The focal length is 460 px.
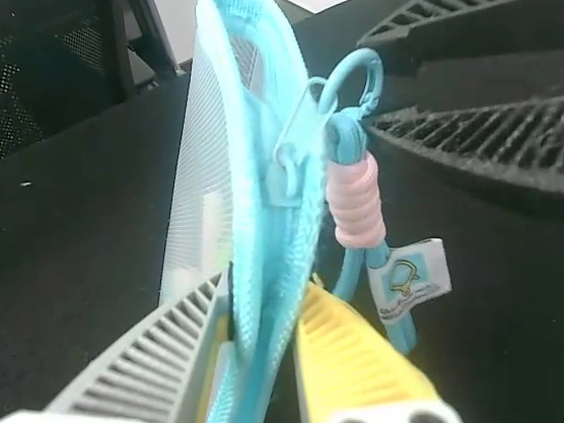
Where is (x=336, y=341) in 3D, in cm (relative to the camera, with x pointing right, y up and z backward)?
(1.2, -2.8, -10.2)

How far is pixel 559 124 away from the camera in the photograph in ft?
0.306

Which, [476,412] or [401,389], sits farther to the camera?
[476,412]

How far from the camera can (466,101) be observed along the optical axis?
0.377 feet

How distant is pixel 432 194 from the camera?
0.344 m

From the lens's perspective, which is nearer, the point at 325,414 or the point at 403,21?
the point at 325,414

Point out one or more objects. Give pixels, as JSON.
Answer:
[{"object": "mesh", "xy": [210, 224]}]

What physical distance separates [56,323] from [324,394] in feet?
0.969

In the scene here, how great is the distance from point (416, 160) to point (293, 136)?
32 mm

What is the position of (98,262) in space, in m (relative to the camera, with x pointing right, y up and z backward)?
(-0.141, -0.039, -0.358)

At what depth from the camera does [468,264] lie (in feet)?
0.987

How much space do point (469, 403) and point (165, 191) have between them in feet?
0.905

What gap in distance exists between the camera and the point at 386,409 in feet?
0.261

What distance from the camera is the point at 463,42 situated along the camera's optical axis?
12.1 centimetres

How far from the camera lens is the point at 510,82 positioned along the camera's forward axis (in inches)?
4.38

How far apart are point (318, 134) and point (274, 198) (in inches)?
0.78

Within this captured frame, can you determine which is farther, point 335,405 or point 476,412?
point 476,412

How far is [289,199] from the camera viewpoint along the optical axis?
113mm
